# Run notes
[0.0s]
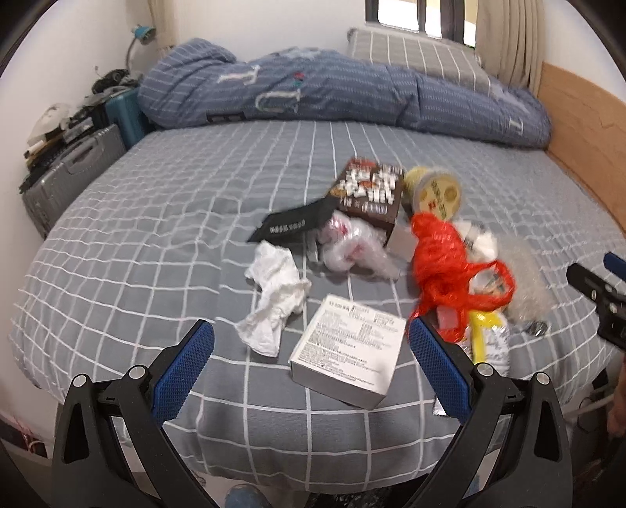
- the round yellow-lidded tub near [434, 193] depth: 284 millimeters
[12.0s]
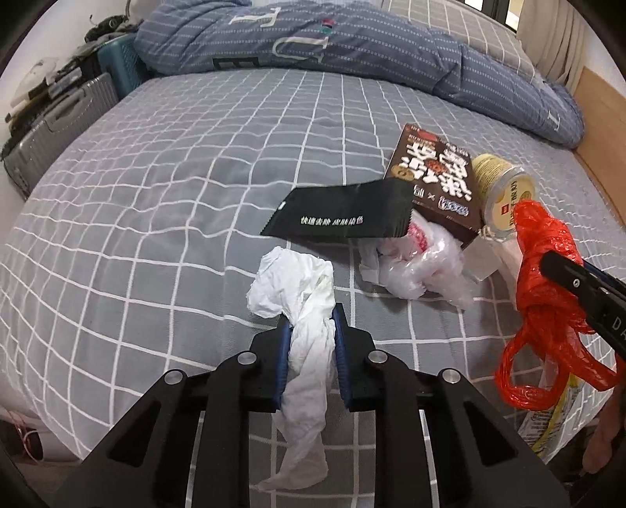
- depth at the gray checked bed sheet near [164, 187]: 226 millimeters
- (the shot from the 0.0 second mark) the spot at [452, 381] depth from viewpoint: 65 millimeters
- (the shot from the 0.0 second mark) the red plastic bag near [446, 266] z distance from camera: 194 millimeters
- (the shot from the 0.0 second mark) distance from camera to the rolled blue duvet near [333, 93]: 629 millimeters
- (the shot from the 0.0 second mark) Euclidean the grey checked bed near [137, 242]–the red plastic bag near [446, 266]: 397 millimeters
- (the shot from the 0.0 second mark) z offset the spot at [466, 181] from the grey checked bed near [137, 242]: 147 millimeters
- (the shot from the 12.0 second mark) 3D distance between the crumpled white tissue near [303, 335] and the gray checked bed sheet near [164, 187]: 235 millimeters
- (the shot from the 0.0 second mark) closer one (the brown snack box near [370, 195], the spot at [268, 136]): the brown snack box near [370, 195]
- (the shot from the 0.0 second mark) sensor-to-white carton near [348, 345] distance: 163 millimeters
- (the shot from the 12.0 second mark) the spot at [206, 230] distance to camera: 194 millimeters
